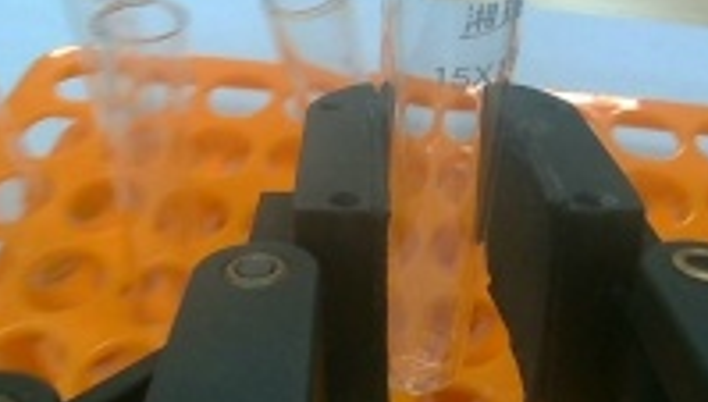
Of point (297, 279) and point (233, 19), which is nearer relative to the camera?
point (297, 279)

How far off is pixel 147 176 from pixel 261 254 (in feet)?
0.37

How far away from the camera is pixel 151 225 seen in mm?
185

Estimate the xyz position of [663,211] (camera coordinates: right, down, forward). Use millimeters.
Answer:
(77, 3, 190)

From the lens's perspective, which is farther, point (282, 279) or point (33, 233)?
point (33, 233)

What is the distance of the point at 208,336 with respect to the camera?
0.216 feet

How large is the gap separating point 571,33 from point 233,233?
7.68 inches

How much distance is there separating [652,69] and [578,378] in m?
0.25

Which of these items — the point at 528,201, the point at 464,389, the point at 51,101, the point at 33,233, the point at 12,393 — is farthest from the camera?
the point at 51,101

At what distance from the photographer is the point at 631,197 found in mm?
78

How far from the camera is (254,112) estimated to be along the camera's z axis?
214 millimetres

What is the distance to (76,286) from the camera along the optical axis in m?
0.18

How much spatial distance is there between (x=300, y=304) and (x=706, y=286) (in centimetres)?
3.7

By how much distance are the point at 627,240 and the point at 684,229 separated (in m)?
0.12

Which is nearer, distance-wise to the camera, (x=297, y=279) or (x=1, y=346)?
(x=297, y=279)

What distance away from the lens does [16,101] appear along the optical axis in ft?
0.71

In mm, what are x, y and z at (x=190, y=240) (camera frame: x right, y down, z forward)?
(-38, 9, 184)

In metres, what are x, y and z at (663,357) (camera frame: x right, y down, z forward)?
(0.028, 0.014, 0.069)

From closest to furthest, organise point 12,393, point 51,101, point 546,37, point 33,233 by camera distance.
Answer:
point 12,393, point 33,233, point 51,101, point 546,37

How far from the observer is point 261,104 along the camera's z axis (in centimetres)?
21.8

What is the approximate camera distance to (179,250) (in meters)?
0.18

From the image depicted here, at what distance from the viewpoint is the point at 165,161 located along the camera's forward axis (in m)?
0.18

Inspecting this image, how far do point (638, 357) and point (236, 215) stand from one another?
125mm
